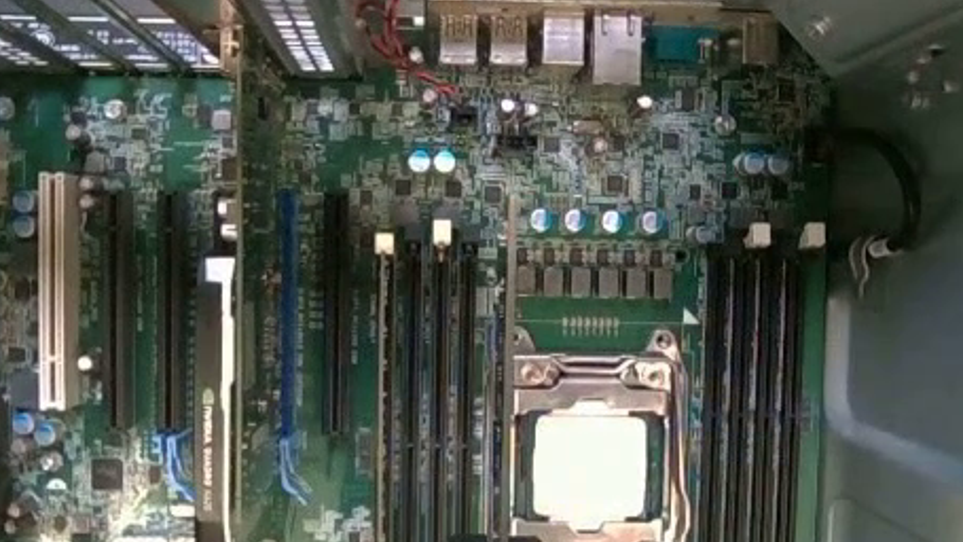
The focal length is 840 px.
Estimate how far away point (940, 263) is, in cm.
25.4
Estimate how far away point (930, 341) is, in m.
0.26
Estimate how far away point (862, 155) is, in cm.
29.3
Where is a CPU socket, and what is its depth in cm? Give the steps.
Pixel: (589, 466)
Opposite edges: (513, 456), (684, 456)
Size in pixels = 684 - 513 = 171 px
True size: about 6.6 cm
Depth = focal length * true size / size in pixels = 840 * 6.6 / 171 = 32.4 cm
